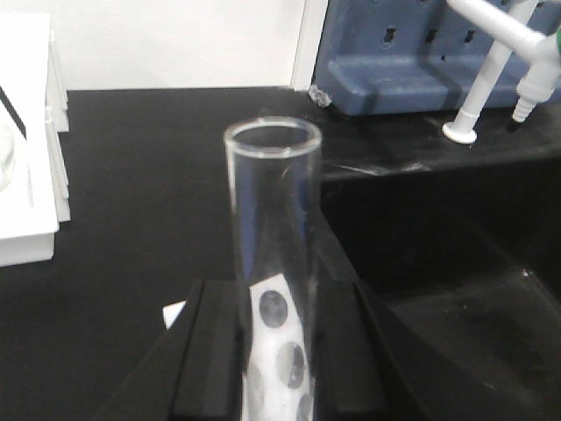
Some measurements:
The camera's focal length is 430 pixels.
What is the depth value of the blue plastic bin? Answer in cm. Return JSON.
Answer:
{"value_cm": 60.3}
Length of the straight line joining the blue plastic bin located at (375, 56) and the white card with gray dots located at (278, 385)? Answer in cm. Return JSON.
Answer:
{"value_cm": 57.1}
